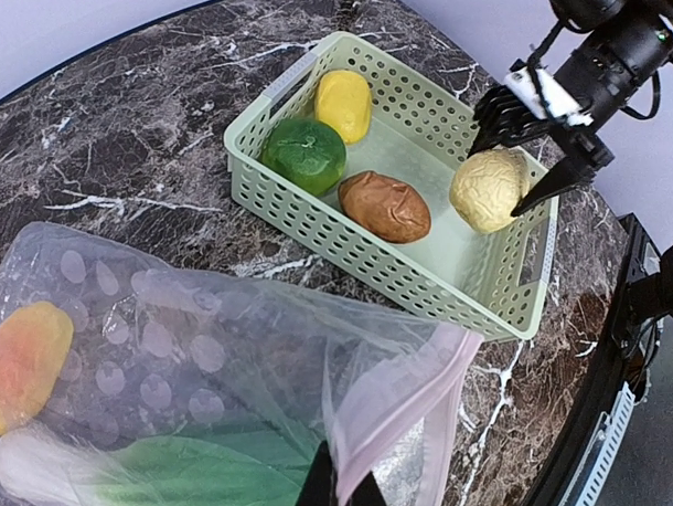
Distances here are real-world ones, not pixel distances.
the spot at pixel (359,495) distance from the spot at pixel (320,229): 24cm.
the spot at pixel (302,187) distance from viewpoint: 32cm.
depth separation the spot at pixel (231,435) to the spot at pixel (83,52): 13cm.
sensor-to-spot at pixel (334,71) distance: 36cm.
Euclidean the spot at pixel (231,435)–the spot at pixel (302,187): 20cm.
